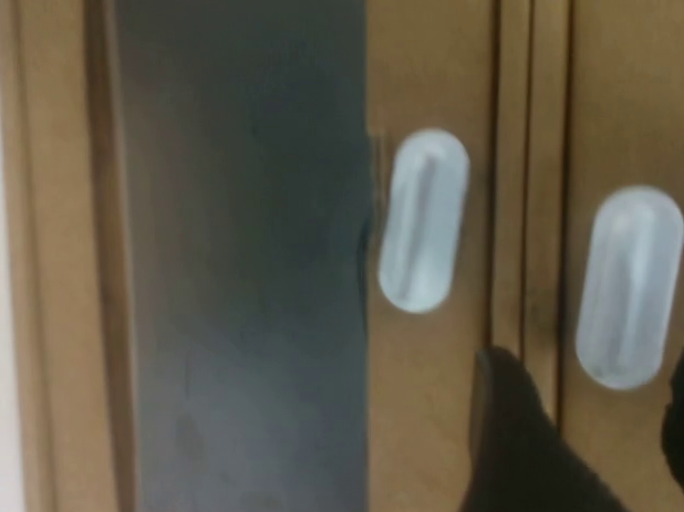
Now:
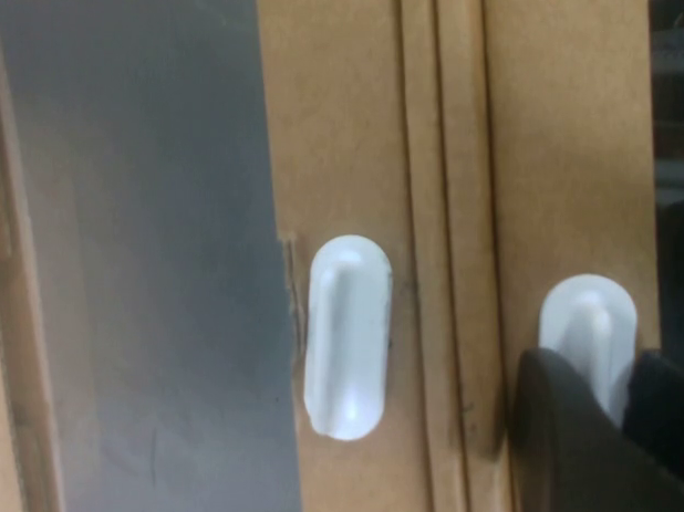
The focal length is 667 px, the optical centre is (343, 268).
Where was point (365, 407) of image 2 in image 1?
[435, 284]
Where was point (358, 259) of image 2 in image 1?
[441, 150]
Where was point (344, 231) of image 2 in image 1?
[430, 124]
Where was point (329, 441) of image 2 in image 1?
[398, 312]
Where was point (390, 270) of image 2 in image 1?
[468, 163]
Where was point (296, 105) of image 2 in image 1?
[393, 14]
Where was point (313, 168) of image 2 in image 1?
[404, 71]
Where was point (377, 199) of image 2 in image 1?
[459, 100]
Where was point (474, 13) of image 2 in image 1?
out of view
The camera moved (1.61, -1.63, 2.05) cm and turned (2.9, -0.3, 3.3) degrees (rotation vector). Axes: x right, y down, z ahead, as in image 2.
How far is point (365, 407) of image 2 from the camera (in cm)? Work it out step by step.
Same point in image 1: (435, 284)
Lens distortion: small
Corrected for the turn = (435, 284) rotated by (-2.9, 0.3, -3.3) degrees = (441, 312)
Disparity in y = 312 − 407 = -95 px
Pixels from centre = 312 − 268 = 44 px
Depth = (focal length × move down − pixels from centre × move ahead) / disparity = (667 × (-1.63) − 44 × 2.05) / (-95) = (-1087.21 − 90.2) / (-95) = -1177.41 / (-95) = 12.4 cm
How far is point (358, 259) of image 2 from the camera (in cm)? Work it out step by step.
Same point in image 1: (441, 150)
Lens distortion: small
Corrected for the turn = (441, 150) rotated by (-2.9, 0.3, -3.3) degrees = (438, 179)
Disparity in x = 438 − 358 = 80 px
Pixels from centre = 438 − 343 = 95 px
Depth = (focal length × move right − pixels from centre × move ahead) / disparity = (667 × 1.61 − 95 × 2.05) / 80 = (1073.87 − 194.75) / 80 = 879.12 / 80 = 11.0 cm
